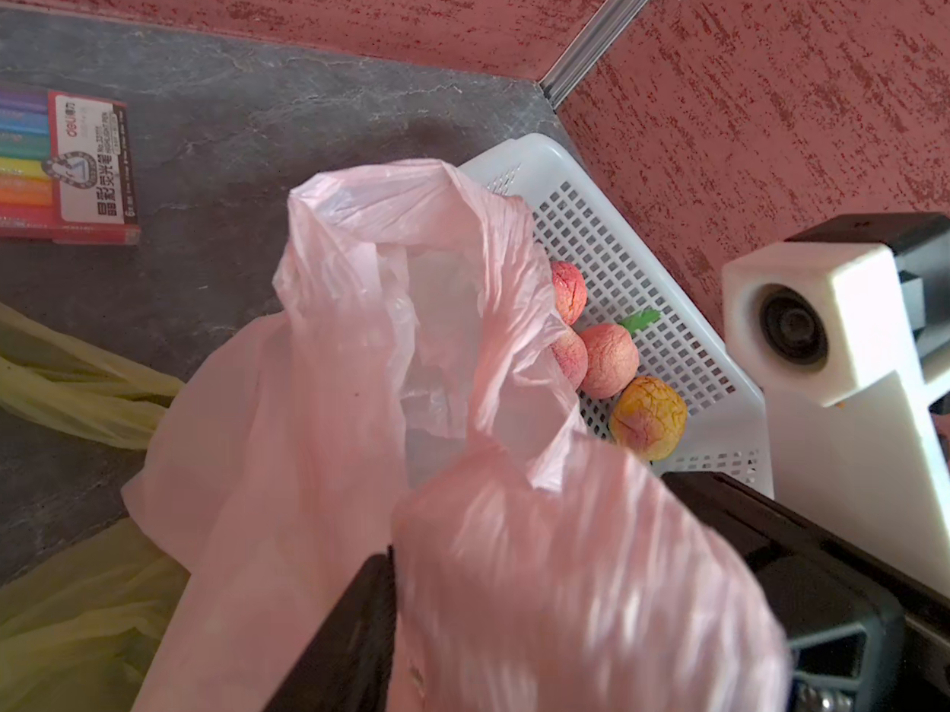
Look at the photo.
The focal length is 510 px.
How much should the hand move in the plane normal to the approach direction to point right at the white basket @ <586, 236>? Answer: 8 centimetres to the right; 9 centimetres down.
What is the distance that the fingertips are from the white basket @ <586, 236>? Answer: 41 centimetres.
